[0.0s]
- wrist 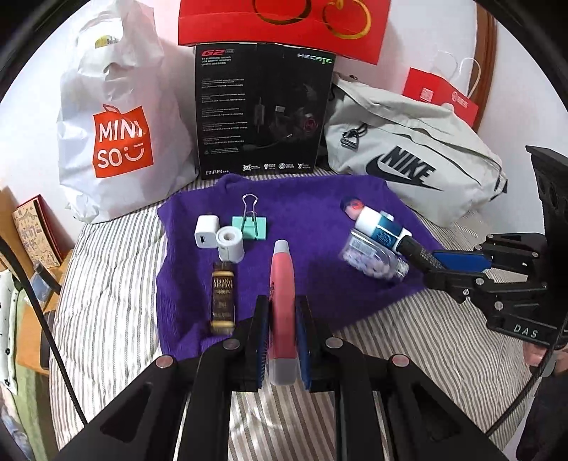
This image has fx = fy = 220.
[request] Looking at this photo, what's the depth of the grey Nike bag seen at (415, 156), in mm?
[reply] 295 mm
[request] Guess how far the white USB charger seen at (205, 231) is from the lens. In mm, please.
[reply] 232 mm
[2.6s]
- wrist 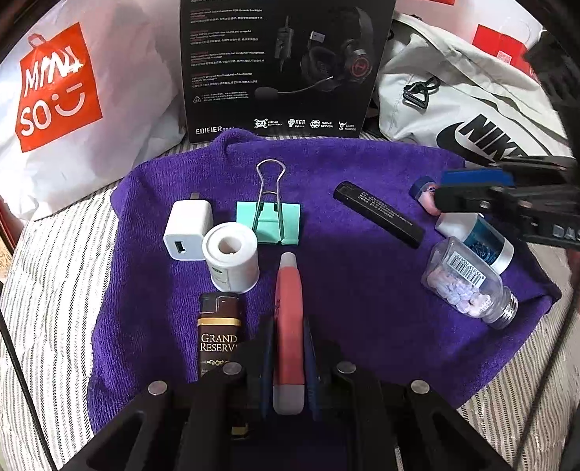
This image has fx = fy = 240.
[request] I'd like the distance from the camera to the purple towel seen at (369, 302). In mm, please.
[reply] 139 mm
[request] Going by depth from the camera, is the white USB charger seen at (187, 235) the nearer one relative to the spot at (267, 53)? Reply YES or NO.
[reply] YES
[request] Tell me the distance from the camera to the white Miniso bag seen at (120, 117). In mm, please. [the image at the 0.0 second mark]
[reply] 161 mm
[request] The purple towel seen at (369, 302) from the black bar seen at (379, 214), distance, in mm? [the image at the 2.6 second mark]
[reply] 71 mm
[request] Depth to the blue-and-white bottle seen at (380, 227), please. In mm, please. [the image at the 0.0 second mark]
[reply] 261 mm
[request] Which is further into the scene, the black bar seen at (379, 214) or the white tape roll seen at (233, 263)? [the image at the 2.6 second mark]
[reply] the black bar
